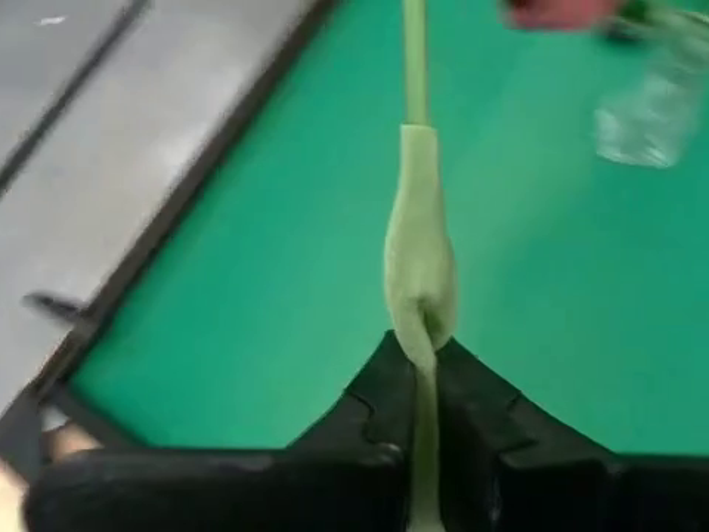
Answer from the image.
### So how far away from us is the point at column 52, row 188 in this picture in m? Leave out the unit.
1.51

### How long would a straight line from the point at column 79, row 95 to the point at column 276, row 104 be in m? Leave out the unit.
1.45

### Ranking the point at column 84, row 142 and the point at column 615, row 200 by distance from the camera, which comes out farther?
point at column 84, row 142

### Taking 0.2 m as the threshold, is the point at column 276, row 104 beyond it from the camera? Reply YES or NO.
YES.

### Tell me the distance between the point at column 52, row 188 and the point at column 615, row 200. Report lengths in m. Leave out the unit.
1.62

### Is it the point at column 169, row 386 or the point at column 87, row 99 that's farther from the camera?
point at column 87, row 99

